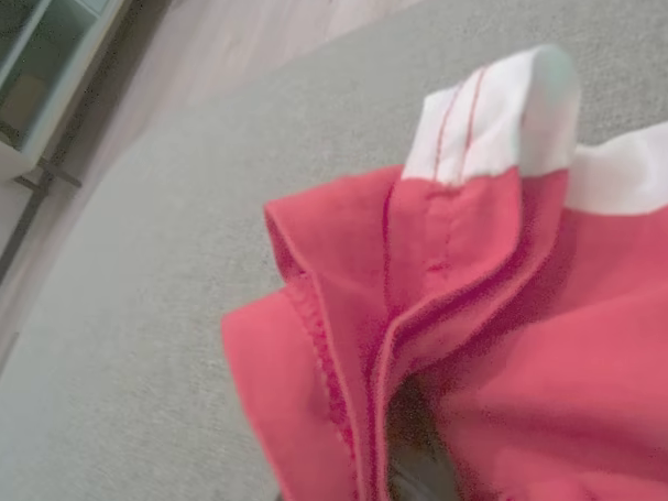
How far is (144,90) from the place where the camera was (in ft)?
6.19

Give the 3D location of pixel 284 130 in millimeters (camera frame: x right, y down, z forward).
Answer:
(-25, -61, 296)

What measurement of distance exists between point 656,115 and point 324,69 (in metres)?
0.19

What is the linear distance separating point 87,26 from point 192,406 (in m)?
2.07

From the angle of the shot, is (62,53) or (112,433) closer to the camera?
(112,433)

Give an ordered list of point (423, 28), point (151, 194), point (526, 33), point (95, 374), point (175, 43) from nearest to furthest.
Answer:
point (526, 33) < point (423, 28) < point (95, 374) < point (151, 194) < point (175, 43)

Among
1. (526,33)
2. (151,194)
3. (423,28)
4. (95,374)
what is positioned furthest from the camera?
(151,194)

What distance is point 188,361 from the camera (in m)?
0.25

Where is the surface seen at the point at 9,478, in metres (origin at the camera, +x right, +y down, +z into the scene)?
(-0.211, 0.147, 0.341)

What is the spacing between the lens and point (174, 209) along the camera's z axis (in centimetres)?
34.5

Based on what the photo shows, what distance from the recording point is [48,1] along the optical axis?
6.191ft

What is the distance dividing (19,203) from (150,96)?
653 mm

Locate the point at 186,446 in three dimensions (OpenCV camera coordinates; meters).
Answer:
(-0.061, 0.081, 0.218)

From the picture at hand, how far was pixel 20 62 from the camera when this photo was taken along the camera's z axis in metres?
1.88

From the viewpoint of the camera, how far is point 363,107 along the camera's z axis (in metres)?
0.25

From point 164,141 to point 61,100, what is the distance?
1678 mm

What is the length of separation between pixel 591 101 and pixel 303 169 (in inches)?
5.16

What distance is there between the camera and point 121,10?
2025 mm

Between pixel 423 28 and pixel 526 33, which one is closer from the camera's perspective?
pixel 526 33

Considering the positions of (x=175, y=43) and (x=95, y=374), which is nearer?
(x=95, y=374)

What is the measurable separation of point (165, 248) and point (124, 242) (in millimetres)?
71

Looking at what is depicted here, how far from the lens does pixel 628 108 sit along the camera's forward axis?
0.15 metres

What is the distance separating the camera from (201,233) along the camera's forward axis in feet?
0.99
